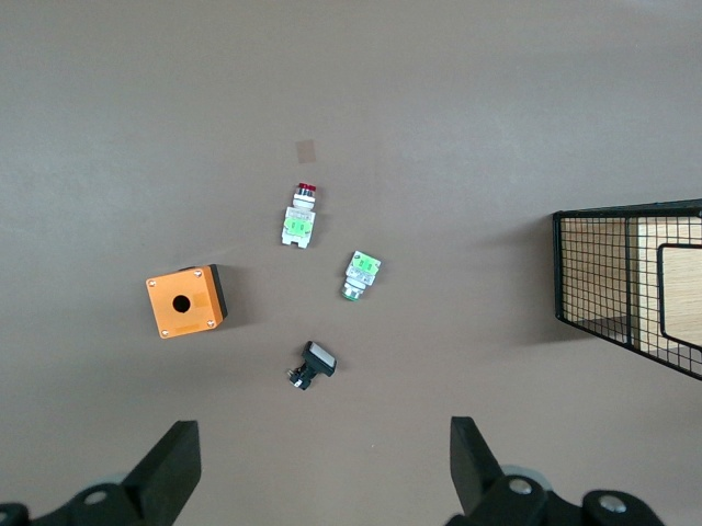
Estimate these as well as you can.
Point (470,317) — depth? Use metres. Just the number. 0.613
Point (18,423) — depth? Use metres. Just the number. 0.590
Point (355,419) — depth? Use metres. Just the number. 0.621
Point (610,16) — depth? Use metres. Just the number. 0.576
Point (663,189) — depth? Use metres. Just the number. 0.608
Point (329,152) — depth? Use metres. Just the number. 0.574
